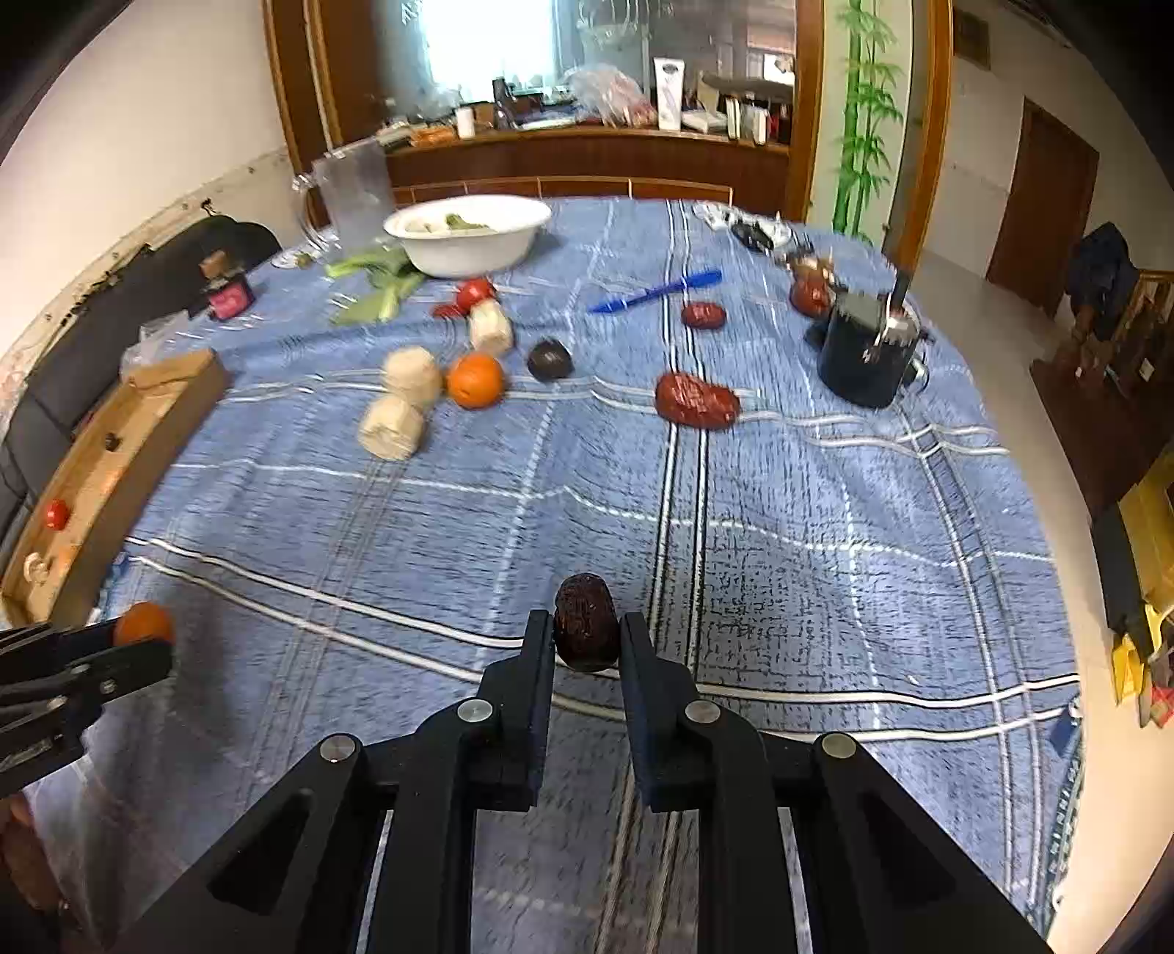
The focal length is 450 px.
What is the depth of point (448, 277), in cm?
35.5
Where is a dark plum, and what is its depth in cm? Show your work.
Pixel: (551, 360)
Edge pixels: (534, 378), (565, 347)
Size in pixels = √((565 − 534)² + (378 − 347)²) = 44 px
Actual size ≈ 2.5 cm
Depth = focal length × actual size ÷ size in pixels = 450 × 2.5 ÷ 44 = 25.6 cm
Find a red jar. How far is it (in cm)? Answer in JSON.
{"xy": [232, 294], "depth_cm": 38.8}
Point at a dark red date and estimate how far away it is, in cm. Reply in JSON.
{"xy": [585, 622], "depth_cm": 11.8}
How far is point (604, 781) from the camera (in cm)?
12.9
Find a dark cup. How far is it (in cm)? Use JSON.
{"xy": [870, 353], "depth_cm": 19.8}
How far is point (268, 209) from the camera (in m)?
1.059
